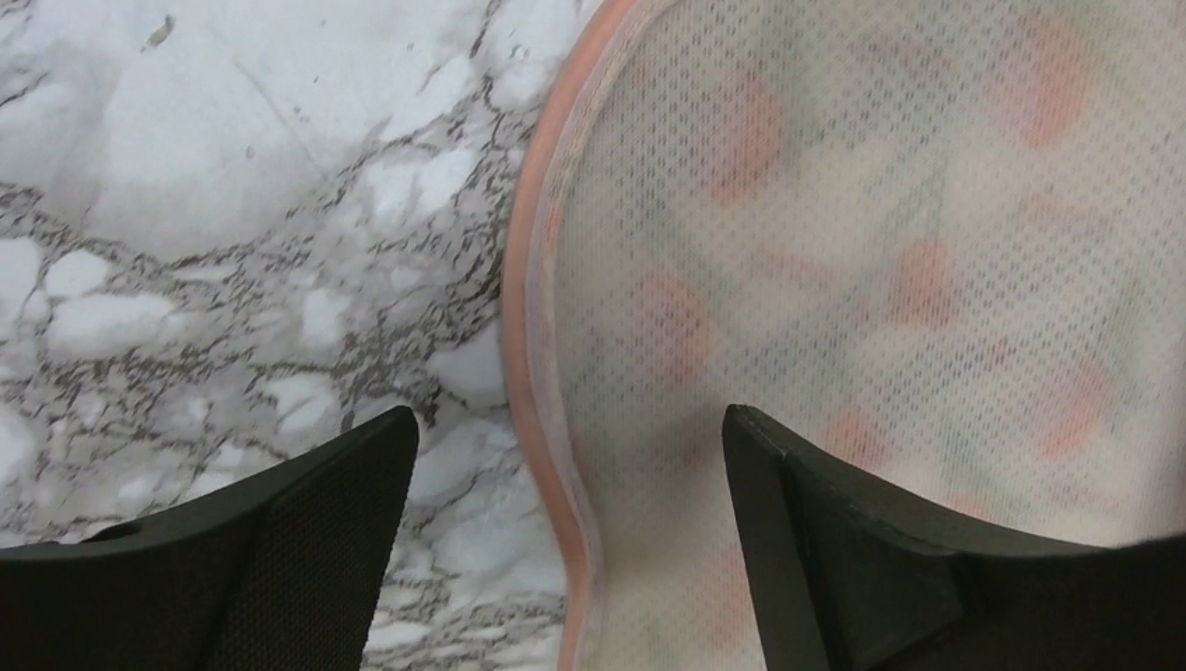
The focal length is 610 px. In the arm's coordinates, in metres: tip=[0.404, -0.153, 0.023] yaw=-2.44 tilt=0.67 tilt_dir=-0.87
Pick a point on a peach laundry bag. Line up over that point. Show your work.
Peach laundry bag: at (851, 217)
Going straight down, the gripper lands at: (570, 408)
Gap right in the image: about 0.069 m
Gap up in the image: about 0.049 m
Image right, in the arm's axes = (cos(yaw), sin(yaw)) = (cos(-2.44), sin(-2.44)) = (-0.764, -0.645)
Image up, in the arm's axes = (-sin(yaw), cos(yaw)) = (0.645, -0.764)
Move = gap right * image right + gap up * image up = 0.069 * (-0.764, -0.645) + 0.049 * (0.645, -0.764) = (-0.021, -0.082) m
Target = tip + move = (0.404, -0.153) + (-0.021, -0.082) = (0.383, -0.235) m
Length of the move = sqrt((-0.021)^2 + (-0.082)^2) = 0.085 m
Lined up already (within 0.02 m)? 0.085 >= 0.02, so no
